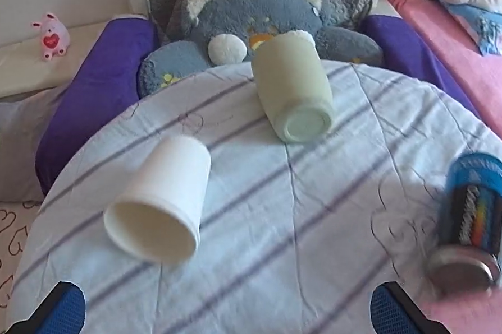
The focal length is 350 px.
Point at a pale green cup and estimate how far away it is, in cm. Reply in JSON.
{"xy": [292, 91], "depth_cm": 31.2}
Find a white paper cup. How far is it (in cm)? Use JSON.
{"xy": [159, 203], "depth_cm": 22.4}
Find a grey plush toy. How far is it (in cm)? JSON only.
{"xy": [261, 13], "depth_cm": 80.4}
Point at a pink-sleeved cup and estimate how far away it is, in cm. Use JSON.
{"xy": [485, 321], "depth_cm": 15.5}
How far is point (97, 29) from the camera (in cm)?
113.3
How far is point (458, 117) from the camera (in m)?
0.355
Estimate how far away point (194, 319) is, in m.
0.241
